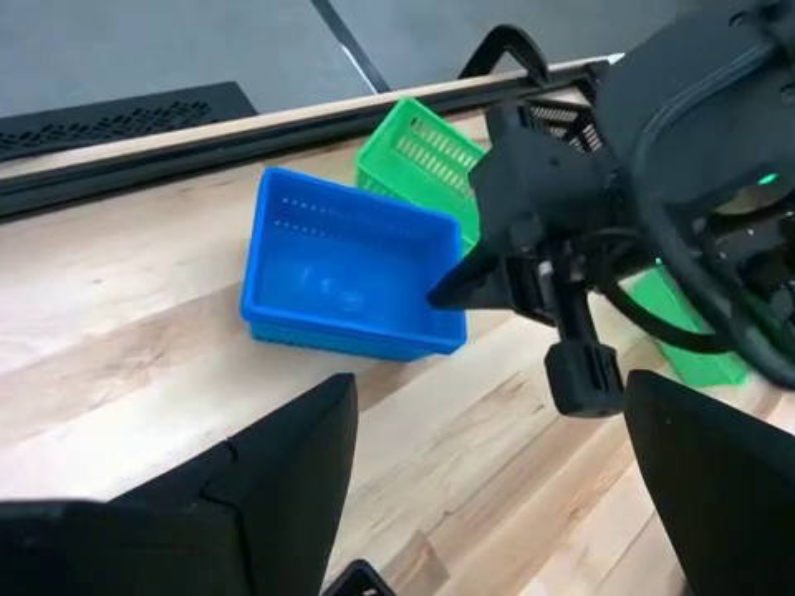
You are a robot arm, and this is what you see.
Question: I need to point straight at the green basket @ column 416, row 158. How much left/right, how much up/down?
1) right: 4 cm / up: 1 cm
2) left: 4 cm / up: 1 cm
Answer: 2) left: 4 cm / up: 1 cm

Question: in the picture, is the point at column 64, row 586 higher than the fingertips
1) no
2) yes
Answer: 1) no

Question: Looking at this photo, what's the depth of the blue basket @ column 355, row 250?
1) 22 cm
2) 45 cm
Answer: 2) 45 cm

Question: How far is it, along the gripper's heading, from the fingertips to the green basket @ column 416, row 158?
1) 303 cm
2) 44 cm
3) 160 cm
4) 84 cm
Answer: 2) 44 cm

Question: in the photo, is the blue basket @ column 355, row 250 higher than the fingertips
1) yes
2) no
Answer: 1) yes

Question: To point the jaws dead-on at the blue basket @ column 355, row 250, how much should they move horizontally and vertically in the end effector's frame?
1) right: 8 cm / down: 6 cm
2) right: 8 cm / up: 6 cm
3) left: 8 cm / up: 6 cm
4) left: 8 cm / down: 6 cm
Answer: 4) left: 8 cm / down: 6 cm

